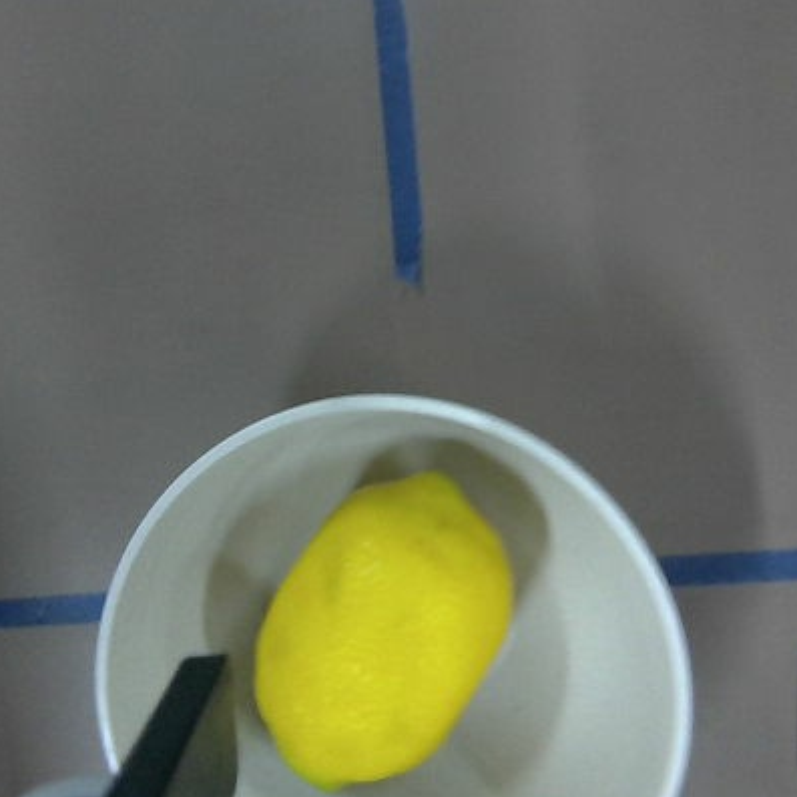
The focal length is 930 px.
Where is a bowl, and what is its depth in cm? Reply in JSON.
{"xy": [573, 725], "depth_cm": 28.5}
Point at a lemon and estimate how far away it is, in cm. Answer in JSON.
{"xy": [386, 623], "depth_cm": 24.7}
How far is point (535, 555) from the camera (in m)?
0.294
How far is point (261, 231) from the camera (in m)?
0.303
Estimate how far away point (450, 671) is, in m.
0.251
